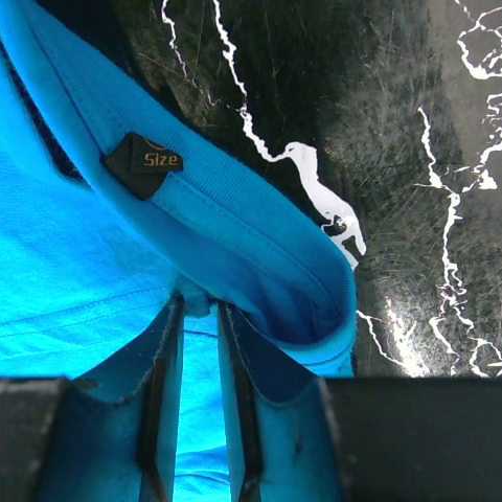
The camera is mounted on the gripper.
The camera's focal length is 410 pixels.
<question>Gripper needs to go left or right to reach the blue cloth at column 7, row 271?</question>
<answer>Confirmed: left.</answer>
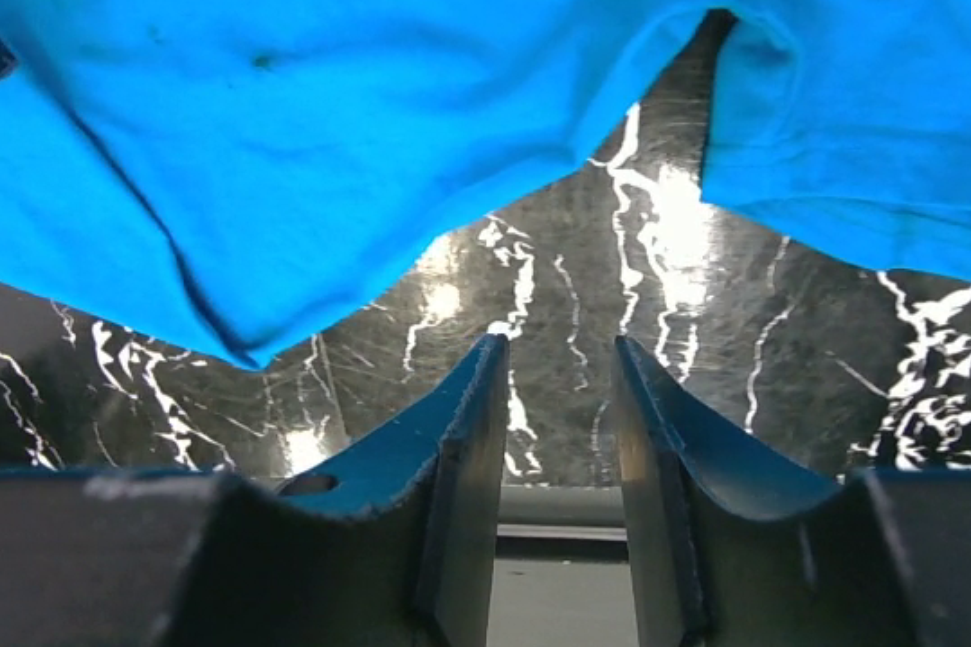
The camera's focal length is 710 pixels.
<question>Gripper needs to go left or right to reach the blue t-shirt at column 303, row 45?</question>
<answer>Confirmed: left.</answer>
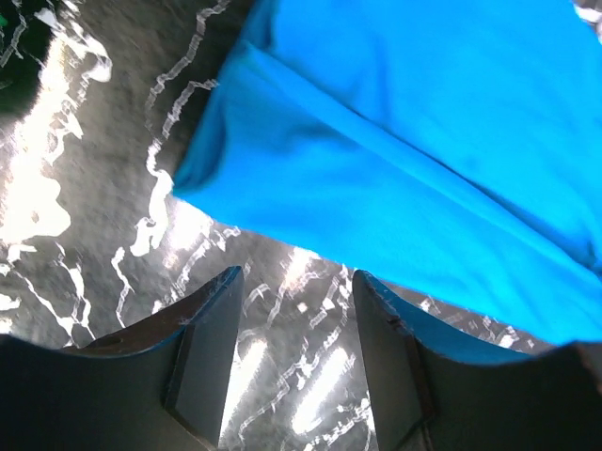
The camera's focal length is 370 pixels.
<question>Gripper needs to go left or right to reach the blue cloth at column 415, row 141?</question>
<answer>Confirmed: right.</answer>
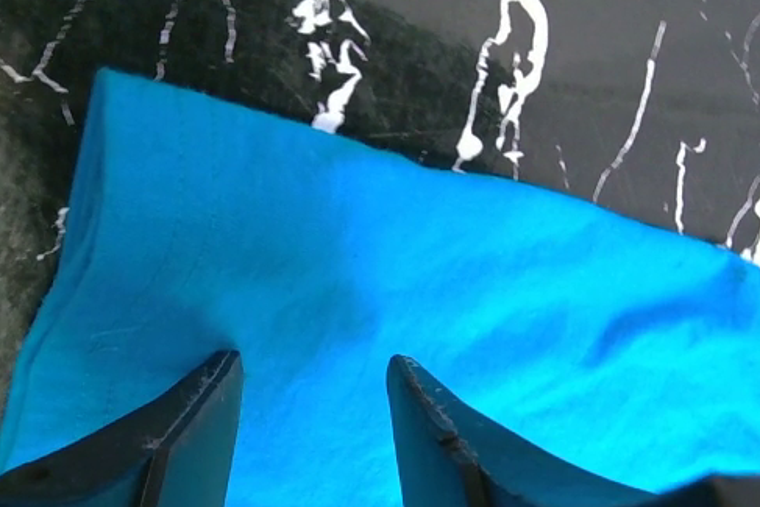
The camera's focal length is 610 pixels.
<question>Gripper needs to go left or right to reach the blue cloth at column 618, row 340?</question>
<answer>Confirmed: right.</answer>
